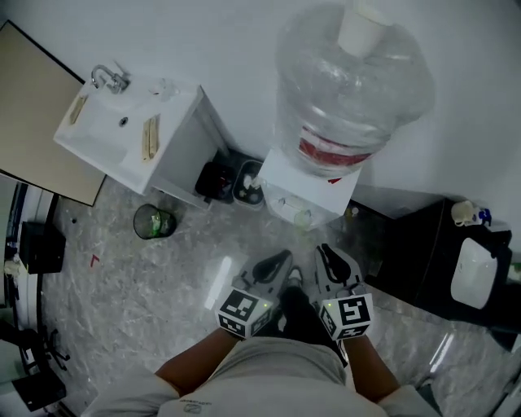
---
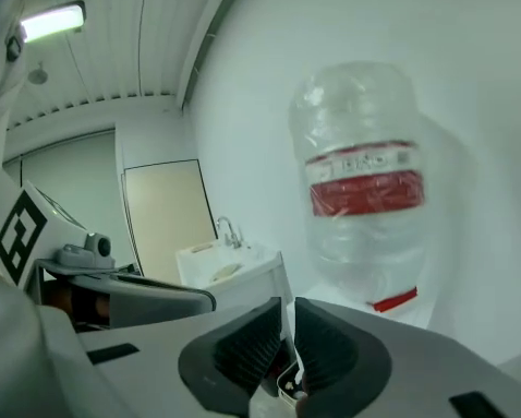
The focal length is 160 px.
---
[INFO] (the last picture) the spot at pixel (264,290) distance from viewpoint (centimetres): 84
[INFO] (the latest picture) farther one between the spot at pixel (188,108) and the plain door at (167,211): spot at pixel (188,108)
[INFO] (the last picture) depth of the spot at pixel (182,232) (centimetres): 171
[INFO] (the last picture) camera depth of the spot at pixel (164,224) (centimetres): 164
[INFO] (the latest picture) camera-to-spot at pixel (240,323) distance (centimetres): 7
